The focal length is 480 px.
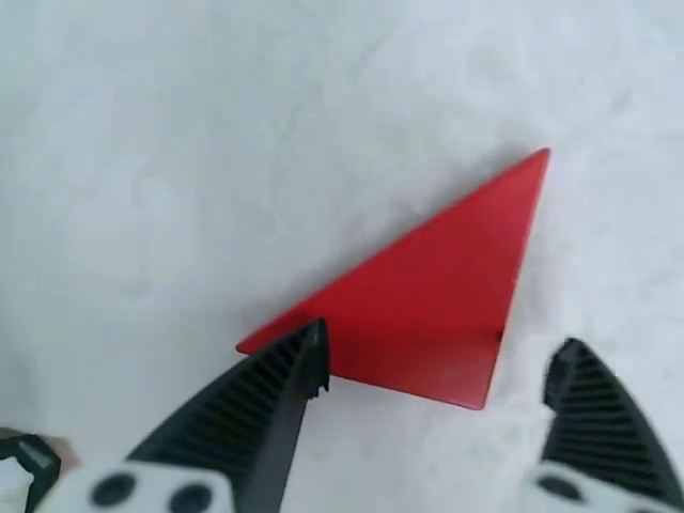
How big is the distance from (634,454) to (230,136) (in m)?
0.123

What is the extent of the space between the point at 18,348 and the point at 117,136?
80mm

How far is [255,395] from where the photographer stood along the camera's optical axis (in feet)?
0.318

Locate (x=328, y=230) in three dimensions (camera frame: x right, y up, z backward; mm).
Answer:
(-6, 8, -142)

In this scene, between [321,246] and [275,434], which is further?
[321,246]

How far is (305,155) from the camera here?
5.46 inches

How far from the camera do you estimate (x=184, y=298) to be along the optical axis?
15.1 cm

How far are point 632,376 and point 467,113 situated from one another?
0.288 feet

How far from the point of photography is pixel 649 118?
0.129 m

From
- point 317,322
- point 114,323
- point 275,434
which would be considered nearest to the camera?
point 275,434

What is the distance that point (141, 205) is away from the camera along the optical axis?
0.481 ft

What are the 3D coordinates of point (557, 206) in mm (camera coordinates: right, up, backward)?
(57, 14, -134)

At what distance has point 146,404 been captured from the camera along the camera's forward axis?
0.518ft

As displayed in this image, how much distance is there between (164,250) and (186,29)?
0.211ft

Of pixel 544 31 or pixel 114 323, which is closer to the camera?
pixel 544 31

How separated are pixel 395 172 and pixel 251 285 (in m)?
0.055

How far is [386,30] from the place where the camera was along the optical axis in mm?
128

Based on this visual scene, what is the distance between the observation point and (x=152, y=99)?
0.140 meters

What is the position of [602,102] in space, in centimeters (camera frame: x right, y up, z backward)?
(6.7, 4.1, -12.9)

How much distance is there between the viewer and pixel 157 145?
0.143 m

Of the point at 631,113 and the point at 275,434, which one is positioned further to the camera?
the point at 631,113

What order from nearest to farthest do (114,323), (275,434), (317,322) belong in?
(275,434) < (317,322) < (114,323)

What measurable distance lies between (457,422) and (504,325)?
3.5cm
